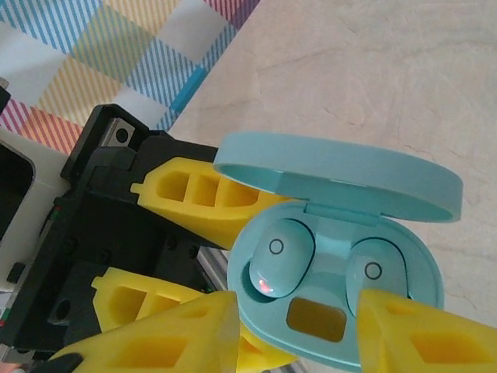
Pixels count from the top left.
Relative to where the lid is, is the light blue case at (351, 196) closer to the lens or farther from it? -> farther
To line up with the lid, should the gripper slide right or left? -> right
Tell me: right or left, which way does the light blue case at (351, 196) have to move to be centred across the width of the photo? -> left
The earbud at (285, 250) is fixed in place; which horizontal direction should the lid be shifted to reach it? -> left
